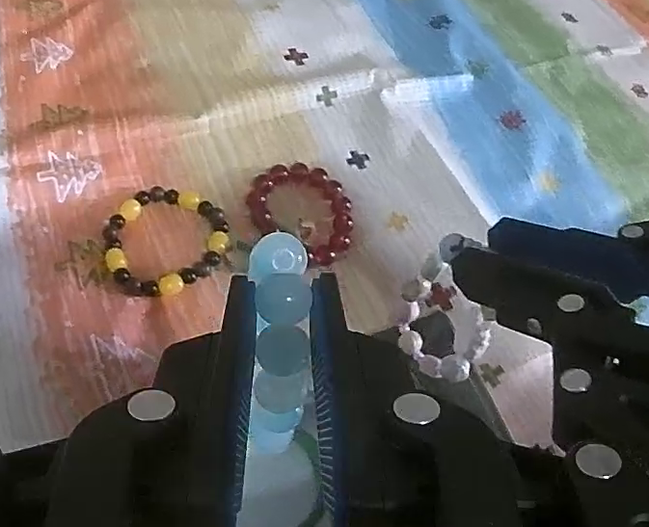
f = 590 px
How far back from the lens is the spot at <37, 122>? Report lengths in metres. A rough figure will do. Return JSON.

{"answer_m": 0.39}

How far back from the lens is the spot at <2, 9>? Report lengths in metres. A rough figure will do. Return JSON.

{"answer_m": 0.43}

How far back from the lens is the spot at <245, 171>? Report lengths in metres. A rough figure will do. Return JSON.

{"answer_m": 0.39}

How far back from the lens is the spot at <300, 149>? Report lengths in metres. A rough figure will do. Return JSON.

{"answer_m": 0.41}

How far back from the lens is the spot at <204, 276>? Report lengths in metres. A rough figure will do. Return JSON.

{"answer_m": 0.35}

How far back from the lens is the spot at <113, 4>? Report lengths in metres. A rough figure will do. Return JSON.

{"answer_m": 0.46}

